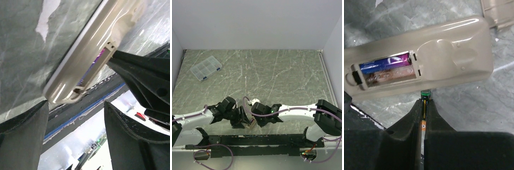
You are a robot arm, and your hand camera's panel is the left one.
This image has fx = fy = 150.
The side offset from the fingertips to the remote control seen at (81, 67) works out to 0.5 cm to the right.
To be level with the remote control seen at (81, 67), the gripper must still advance 1.6 cm.
